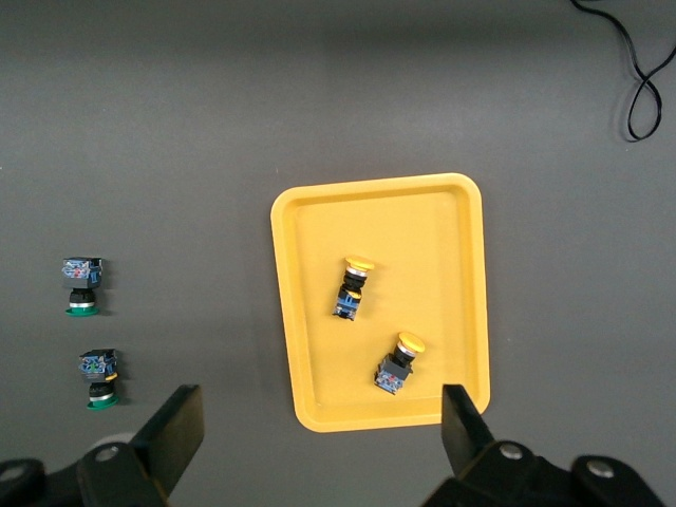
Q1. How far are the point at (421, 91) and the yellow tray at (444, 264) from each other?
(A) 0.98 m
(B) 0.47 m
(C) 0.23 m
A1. (C) 0.23 m

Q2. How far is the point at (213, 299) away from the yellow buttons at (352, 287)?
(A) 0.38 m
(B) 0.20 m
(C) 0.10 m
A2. (B) 0.20 m

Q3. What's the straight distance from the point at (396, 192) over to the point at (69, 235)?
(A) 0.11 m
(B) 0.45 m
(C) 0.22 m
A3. (B) 0.45 m

